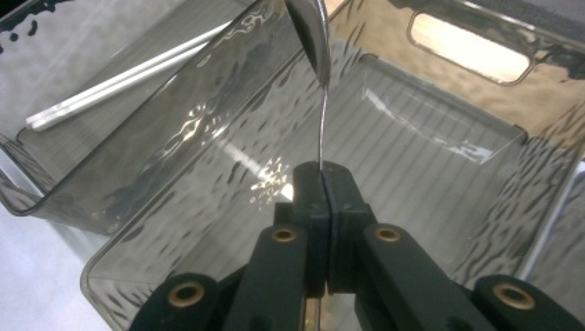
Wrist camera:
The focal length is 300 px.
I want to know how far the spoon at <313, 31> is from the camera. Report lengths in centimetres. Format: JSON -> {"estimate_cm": 9.3}
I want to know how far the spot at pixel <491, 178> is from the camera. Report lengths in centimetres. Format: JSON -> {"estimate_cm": 21.6}
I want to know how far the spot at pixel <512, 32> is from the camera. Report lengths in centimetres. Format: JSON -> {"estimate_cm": 18.2}
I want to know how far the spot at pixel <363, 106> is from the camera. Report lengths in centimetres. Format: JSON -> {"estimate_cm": 25.0}
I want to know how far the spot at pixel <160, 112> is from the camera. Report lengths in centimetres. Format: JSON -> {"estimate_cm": 18.8}
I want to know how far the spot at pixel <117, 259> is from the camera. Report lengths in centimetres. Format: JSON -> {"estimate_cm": 15.1}
